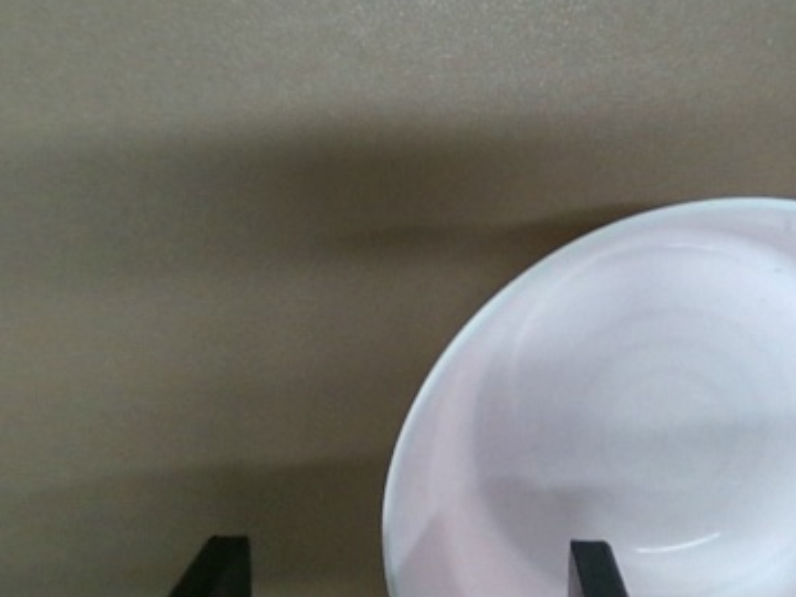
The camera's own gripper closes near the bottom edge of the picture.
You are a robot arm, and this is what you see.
Q: Left or right of the gripper: the pink bowl located at (744, 447)?
A: Right
Q: how about the pink bowl located at (744, 447), up or down from the gripper axis in the gripper cam?
A: Up
Q: From the tips of the fingers, how far forward along the approach axis is the pink bowl located at (744, 447) (inches)?
A: Roughly 1.1 inches
